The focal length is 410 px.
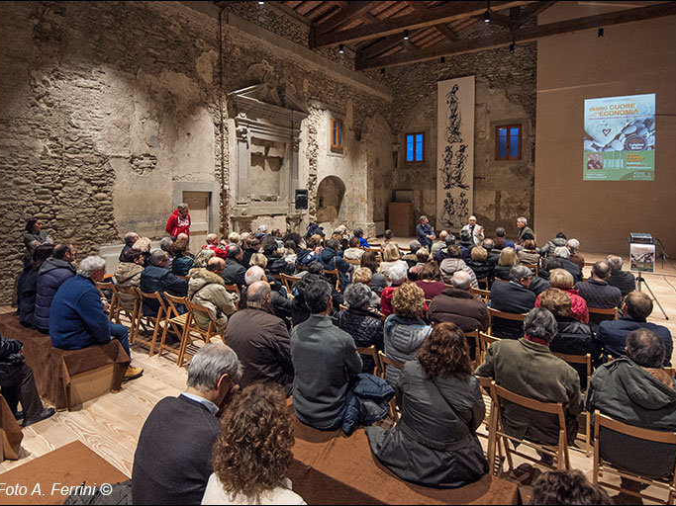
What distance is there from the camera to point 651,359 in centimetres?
200

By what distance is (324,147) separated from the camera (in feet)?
38.8

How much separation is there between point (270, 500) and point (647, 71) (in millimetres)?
1784

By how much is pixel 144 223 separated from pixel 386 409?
6335 mm

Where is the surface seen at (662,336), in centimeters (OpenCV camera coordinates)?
(206, 53, 257)

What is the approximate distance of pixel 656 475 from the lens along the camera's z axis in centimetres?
194

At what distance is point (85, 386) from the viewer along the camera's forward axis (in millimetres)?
3259

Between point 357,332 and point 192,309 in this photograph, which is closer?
point 357,332

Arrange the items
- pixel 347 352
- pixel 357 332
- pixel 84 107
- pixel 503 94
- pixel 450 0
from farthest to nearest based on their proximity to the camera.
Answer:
pixel 503 94, pixel 450 0, pixel 84 107, pixel 357 332, pixel 347 352

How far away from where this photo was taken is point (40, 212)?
19.7 ft

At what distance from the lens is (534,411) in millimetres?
2224

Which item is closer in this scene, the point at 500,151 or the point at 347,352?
the point at 347,352

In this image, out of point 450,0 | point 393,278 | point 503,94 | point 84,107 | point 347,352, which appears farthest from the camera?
point 503,94

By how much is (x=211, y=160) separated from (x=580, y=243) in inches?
272

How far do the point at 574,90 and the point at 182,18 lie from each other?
296 inches

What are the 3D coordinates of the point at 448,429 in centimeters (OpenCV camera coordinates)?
(48, 76, 178)

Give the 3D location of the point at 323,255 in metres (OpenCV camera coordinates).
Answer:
(-0.20, 0.03, 5.56)

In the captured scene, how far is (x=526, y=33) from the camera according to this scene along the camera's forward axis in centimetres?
1015

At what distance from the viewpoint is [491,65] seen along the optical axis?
12.7 meters

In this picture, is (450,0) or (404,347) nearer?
(404,347)

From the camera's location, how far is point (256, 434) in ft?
4.41

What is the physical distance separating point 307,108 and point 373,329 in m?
9.47

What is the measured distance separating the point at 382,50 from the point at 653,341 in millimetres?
12665
